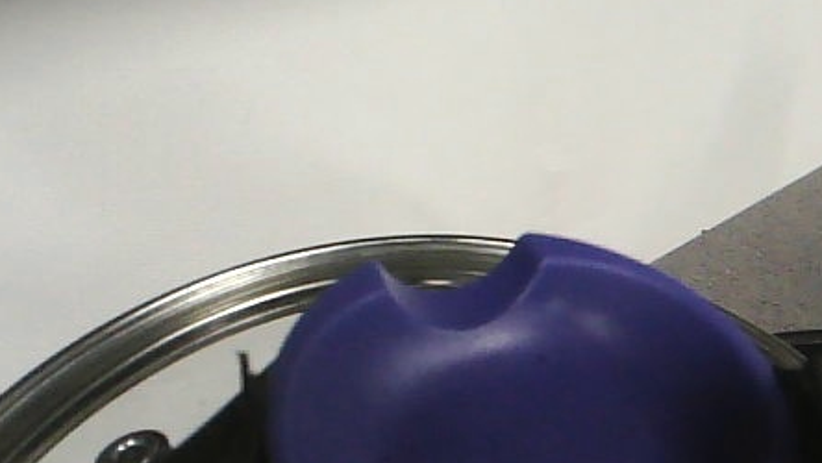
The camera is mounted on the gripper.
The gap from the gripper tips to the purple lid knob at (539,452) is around 15 millimeters.
